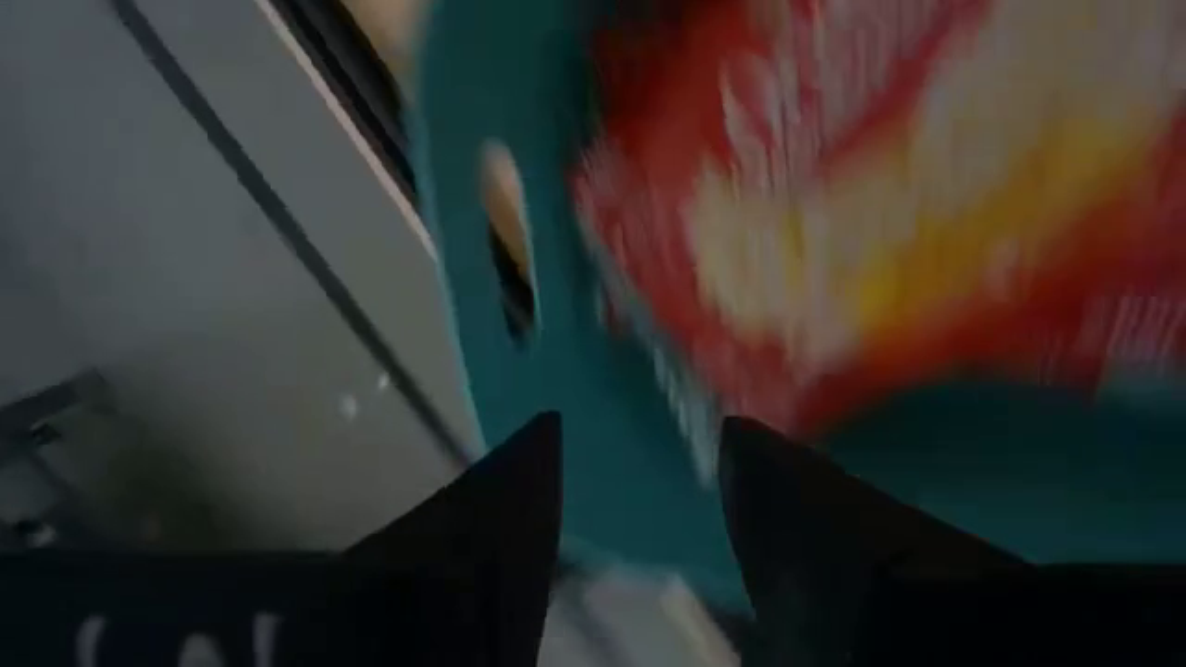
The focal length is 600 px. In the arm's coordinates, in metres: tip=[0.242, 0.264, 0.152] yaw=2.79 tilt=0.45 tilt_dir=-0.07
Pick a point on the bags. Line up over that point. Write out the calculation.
Bags: at (871, 204)
Going straight down, the gripper lands at: (754, 283)
Offset right in the picture: about 0.028 m
Offset up in the picture: about 0.026 m
Picture right, in the arm's axes = (cos(yaw), sin(yaw)) = (cos(2.79), sin(2.79)) = (-0.939, 0.344)
Picture up, in the arm's axes = (-sin(yaw), cos(yaw)) = (-0.344, -0.939)
Move = offset right * picture right + offset up * picture up = 0.028 * (-0.939, 0.344) + 0.026 * (-0.344, -0.939) = (-0.035, -0.015) m
Target = tip + move = (0.242, 0.264) + (-0.035, -0.015) = (0.207, 0.249) m
Length of the move = sqrt((-0.035)^2 + (-0.015)^2) = 0.038 m
Lined up before the move (within 0.02 m)? 0.038 >= 0.02, so no
